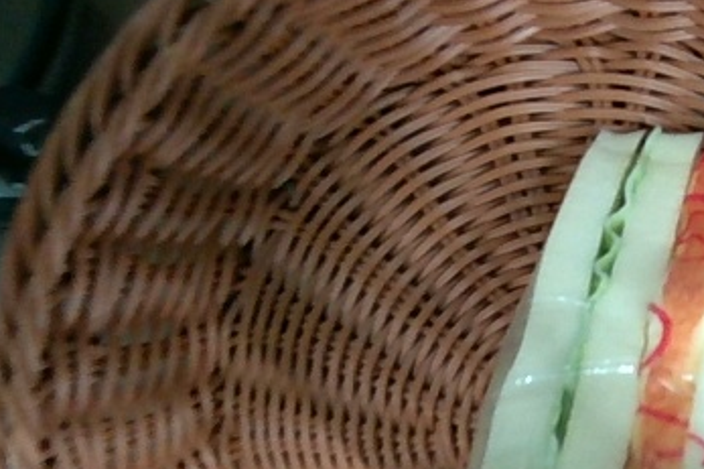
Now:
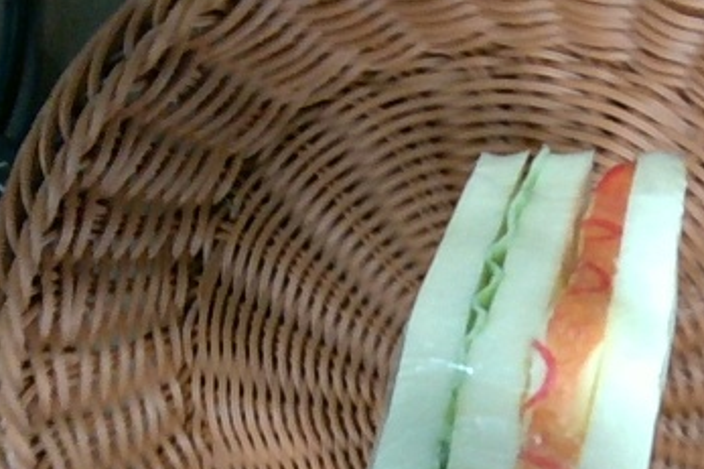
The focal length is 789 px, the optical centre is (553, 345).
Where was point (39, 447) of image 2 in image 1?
[49, 453]
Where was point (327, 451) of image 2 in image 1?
out of view
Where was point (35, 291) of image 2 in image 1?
[67, 269]
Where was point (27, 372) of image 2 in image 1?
[45, 364]
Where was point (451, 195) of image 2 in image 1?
[548, 196]
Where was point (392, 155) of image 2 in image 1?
[485, 148]
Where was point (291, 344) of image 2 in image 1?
[346, 353]
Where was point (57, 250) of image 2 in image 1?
[98, 224]
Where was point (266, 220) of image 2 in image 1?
[333, 211]
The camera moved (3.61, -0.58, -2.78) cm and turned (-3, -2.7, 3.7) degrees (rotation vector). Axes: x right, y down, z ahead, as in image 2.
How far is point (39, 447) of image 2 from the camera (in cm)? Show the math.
Same point in image 1: (49, 453)
Lens distortion: small
With the camera's turn undone = (49, 453) rotated by (3, 2.7, -3.7) degrees = (109, 439)
Disparity in x = 109 - 39 = 70 px
Pixels from centre = 109 - 553 = -444 px
Depth = (focal length * move right - pixels from centre * move ahead) / disparity = (789 * 3.61 - (-444) * (-2.78)) / 70 = (2848.29 - 1234.32) / 70 = 1613.97 / 70 = 23.1 cm
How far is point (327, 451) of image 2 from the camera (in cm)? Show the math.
Same point in image 1: out of view, so can't triangulate
Depth ≈ 26.5 cm
